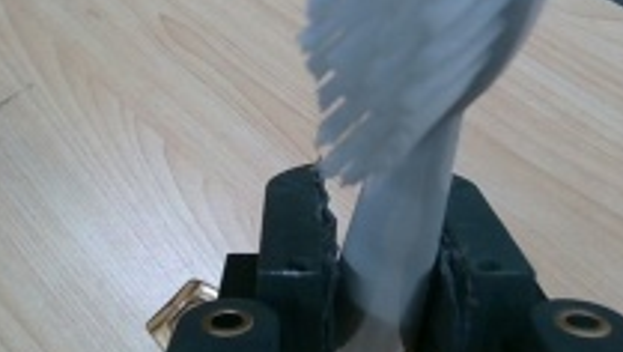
<question>From the spot at (x=409, y=246), how far is the spot at (x=588, y=228)?
A) 14.4 inches B) 5.8 inches C) 3.7 inches D) 9.2 inches</question>
<answer>D</answer>
<question>does the camera sit more than 32 inches from the spot at (x=28, y=70)
A) No B) Yes</question>
<answer>A</answer>
<question>Find out if the spot at (x=180, y=162) is farther than 8.4 inches from the camera
A) No B) Yes</question>
<answer>B</answer>
<question>Based on this photo, what's the distance between the spot at (x=28, y=70) and the spot at (x=123, y=150)?
A) 5.6 inches B) 10.2 inches C) 3.1 inches</question>
<answer>C</answer>
<question>quick q: the spot at (x=409, y=246) farther from cam than the spot at (x=588, y=228)?
A) Yes B) No</question>
<answer>B</answer>
<question>Who's closer to the camera, the spot at (x=123, y=150) or the spot at (x=460, y=219)?
A) the spot at (x=123, y=150) B) the spot at (x=460, y=219)</question>
<answer>B</answer>
